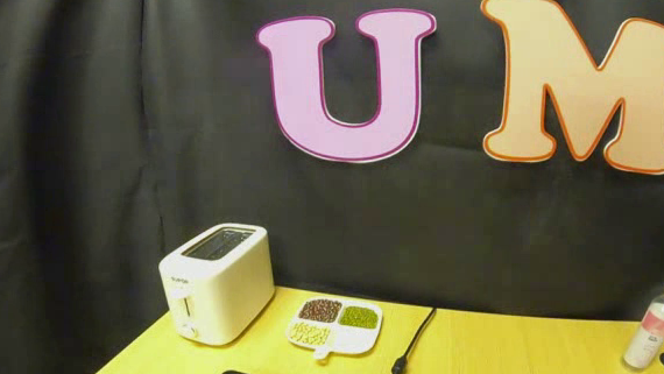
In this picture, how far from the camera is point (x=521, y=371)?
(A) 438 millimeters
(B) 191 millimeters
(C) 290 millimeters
A

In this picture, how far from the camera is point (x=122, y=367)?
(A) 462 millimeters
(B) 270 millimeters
A

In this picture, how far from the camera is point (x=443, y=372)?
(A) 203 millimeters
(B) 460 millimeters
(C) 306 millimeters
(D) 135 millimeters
B

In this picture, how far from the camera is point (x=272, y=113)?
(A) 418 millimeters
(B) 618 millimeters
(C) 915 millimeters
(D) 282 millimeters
B

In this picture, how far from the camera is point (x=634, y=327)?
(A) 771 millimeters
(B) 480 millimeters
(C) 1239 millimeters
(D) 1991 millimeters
B

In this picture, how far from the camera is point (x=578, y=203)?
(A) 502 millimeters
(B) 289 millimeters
A

